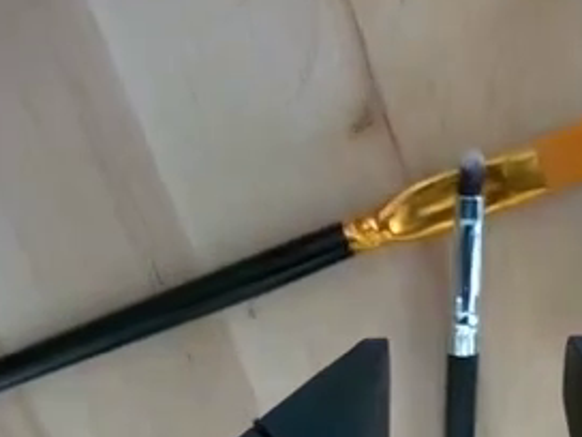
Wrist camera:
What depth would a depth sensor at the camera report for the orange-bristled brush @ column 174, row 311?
~14 centimeters
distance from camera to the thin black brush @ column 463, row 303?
~13 centimeters
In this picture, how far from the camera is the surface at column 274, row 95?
~13 centimeters
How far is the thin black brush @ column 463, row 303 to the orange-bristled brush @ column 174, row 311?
~6 centimeters
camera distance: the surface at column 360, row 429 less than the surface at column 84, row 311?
Yes
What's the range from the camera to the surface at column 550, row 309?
~13 centimeters
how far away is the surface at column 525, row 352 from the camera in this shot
~13 centimeters
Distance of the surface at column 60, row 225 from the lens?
~15 centimeters
